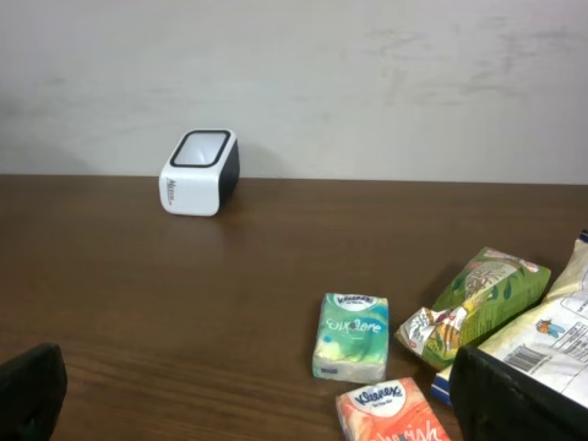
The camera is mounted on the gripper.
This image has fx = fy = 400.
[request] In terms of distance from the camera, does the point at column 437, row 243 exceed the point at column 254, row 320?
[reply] yes
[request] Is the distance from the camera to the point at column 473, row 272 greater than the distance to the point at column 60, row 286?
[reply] no
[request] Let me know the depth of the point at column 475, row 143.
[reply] about 0.573 m
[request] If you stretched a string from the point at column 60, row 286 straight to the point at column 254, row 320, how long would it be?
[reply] about 0.228 m
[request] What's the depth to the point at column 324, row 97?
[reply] about 0.576 m
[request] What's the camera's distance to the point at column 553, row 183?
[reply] about 0.582 m
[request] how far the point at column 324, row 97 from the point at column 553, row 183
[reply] about 0.339 m
